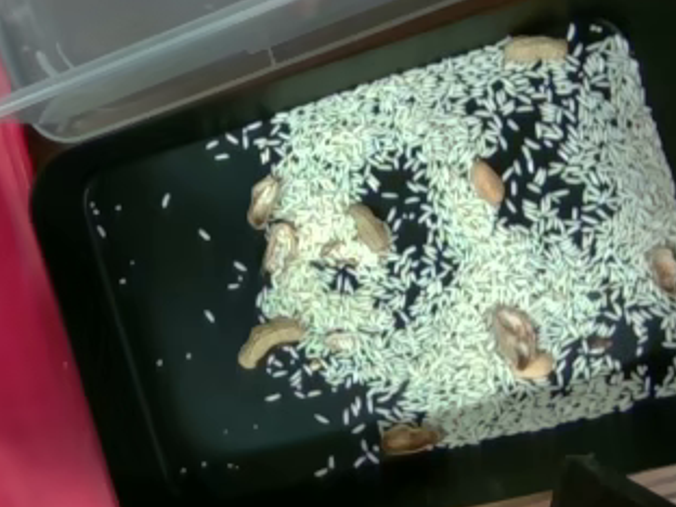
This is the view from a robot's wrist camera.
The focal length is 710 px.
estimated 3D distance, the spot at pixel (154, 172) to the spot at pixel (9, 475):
6.7 inches
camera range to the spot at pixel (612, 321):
12.5 inches
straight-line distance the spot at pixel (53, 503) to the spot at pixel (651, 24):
13.4 inches
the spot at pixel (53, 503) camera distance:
13.2 inches
